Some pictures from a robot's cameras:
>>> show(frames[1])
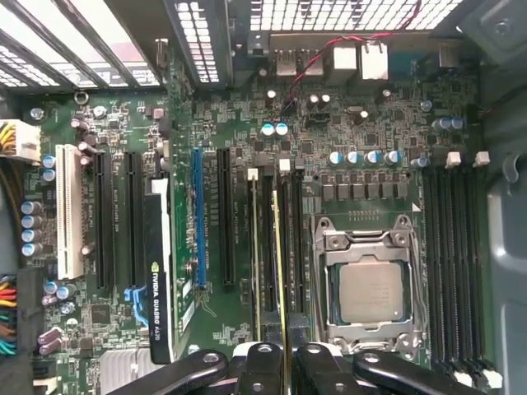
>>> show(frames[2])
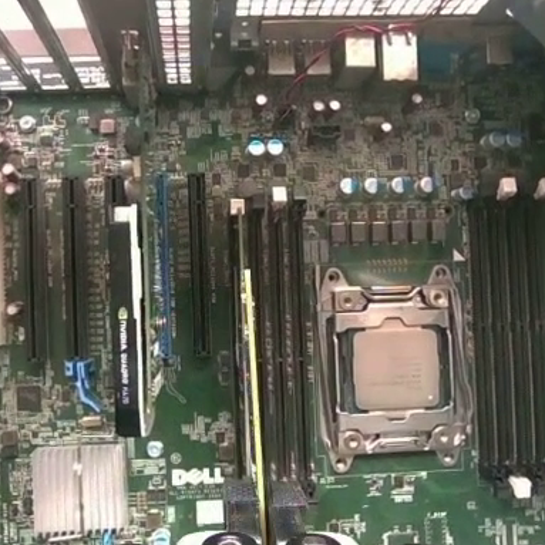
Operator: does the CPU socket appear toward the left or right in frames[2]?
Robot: Right
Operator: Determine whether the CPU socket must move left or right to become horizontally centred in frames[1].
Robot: Left
